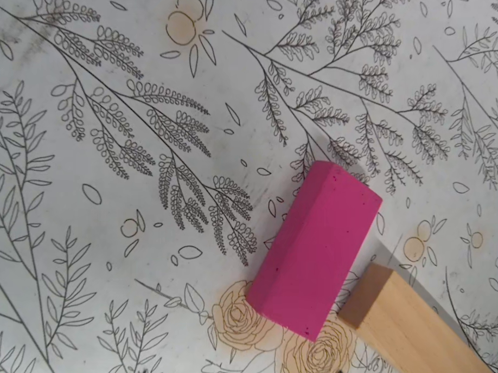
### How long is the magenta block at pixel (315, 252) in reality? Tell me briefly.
My estimate is 60 mm.

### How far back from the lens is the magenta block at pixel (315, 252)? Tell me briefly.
It's roughly 139 mm from the lens.

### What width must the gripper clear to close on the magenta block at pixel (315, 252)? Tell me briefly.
32 mm wide.

